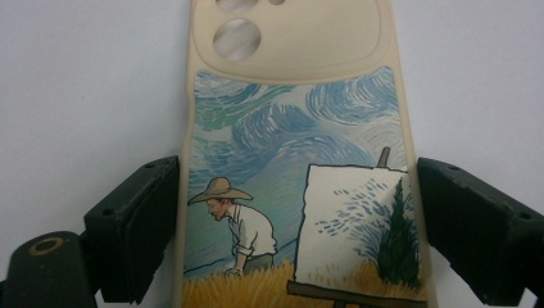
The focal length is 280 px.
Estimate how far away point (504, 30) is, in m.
0.12
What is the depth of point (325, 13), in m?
0.11
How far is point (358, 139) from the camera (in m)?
0.10
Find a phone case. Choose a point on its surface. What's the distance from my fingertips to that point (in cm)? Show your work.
Where the fingertips would meet: at (295, 172), depth ≈ 11.4 cm
Phone case: at (300, 235), depth ≈ 7.9 cm
Ahead = object depth - fingertip depth = 7.9 - 11.4 = -3.5 cm
Right of the fingertips ≈ -0.1 cm
Down from the fingertips ≈ 1.6 cm
Total distance = √(ahead² + right² + down²) = √((-3.5)² + (-0.1)² + 1.6²) = 3.8 cm
